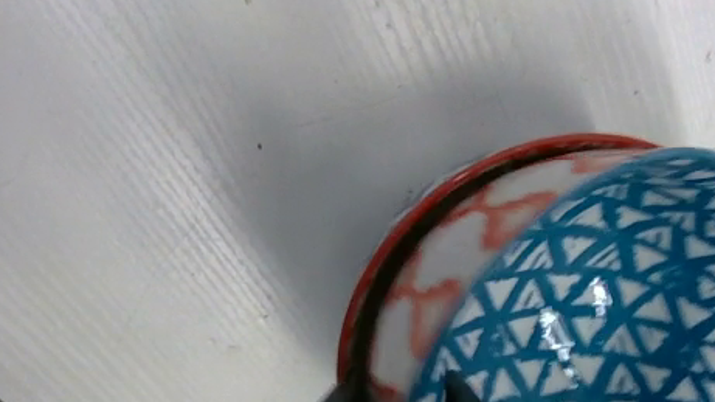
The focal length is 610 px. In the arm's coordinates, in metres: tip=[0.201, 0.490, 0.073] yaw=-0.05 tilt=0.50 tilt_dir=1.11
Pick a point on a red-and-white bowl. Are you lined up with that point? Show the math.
Red-and-white bowl: pixel (427, 246)
Spot straight below the gripper: (403, 367)
Offset right in the picture: about 0.007 m
Offset up in the picture: about 0.029 m
Picture right, in the arm's axes = (cos(yaw), sin(yaw)) = (cos(-0.05), sin(-0.05)) = (0.999, -0.050)
Picture up, in the arm's axes = (-sin(yaw), cos(yaw)) = (0.050, 0.999)
Move = offset right * picture right + offset up * picture up = 0.007 * (0.999, -0.050) + 0.029 * (0.050, 0.999) = (0.008, 0.029) m
New position = tip + move = (0.201, 0.490) + (0.008, 0.029) = (0.209, 0.519) m
Distance to move = sqrt(0.008^2 + 0.029^2) = 0.030 m
Lined up (within 0.02 m)? 0.030 >= 0.02, so no
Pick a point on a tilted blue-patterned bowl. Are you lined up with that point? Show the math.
Tilted blue-patterned bowl: pixel (597, 329)
Spot straight below the gripper: (403, 367)
Offset right in the picture: about 0.069 m
Offset up in the picture: about -0.012 m, ignoring height (the point only appears above the landing spot because of the viewpoint)
Picture right, in the arm's axes = (cos(yaw), sin(yaw)) = (cos(-0.05), sin(-0.05)) = (0.999, -0.050)
Picture up, in the arm's axes = (-sin(yaw), cos(yaw)) = (0.050, 0.999)
Move = offset right * picture right + offset up * picture up = 0.069 * (0.999, -0.050) + (-0.012) * (0.050, 0.999) = (0.068, -0.015) m
New position = tip + move = (0.201, 0.490) + (0.068, -0.015) = (0.269, 0.475) m
Distance to move = sqrt(0.068^2 + (-0.015)^2) = 0.070 m
Lined up (within 0.02 m)? 0.070 >= 0.02, so no
